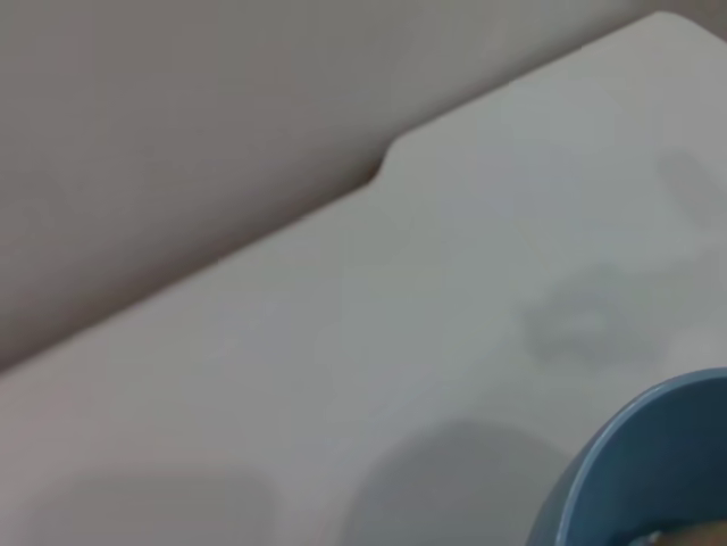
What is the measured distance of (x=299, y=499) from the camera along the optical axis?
0.321m

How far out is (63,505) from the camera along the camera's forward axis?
307mm

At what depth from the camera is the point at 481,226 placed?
45.6cm

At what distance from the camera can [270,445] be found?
1.106ft

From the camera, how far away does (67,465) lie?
319mm

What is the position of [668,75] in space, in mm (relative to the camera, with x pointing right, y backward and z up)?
(273, -611, 175)

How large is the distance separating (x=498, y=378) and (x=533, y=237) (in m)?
0.118

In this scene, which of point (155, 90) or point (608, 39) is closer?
point (155, 90)

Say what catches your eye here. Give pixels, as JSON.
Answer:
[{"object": "blue bowl", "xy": [652, 468]}]

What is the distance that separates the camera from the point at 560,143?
526 mm

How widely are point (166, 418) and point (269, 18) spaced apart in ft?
0.669

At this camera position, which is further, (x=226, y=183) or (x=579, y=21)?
(x=579, y=21)

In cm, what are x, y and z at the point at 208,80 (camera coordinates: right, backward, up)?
(-7.4, -35.1, 9.9)

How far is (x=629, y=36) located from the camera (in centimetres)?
64.4

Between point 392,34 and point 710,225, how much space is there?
0.845 feet

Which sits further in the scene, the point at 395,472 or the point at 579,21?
the point at 579,21

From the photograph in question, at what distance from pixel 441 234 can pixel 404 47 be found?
0.120m

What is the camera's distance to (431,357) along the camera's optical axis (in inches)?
15.06
